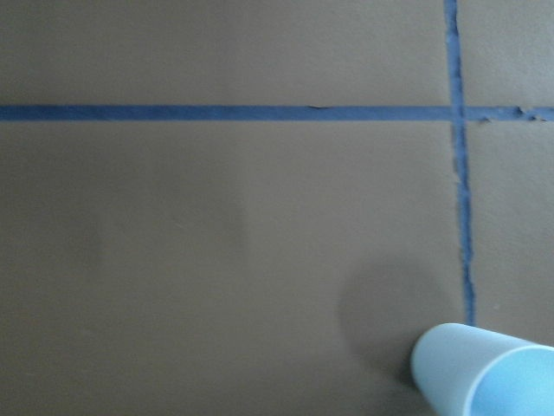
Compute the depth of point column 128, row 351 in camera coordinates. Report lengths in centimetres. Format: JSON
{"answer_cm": 25.5}
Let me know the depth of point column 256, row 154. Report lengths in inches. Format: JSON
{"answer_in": 10.4}
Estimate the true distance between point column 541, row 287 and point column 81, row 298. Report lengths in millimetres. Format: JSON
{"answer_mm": 311}
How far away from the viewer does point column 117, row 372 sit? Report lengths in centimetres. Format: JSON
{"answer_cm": 25.4}
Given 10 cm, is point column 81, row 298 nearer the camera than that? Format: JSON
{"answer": false}
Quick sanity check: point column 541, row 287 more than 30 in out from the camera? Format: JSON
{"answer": false}
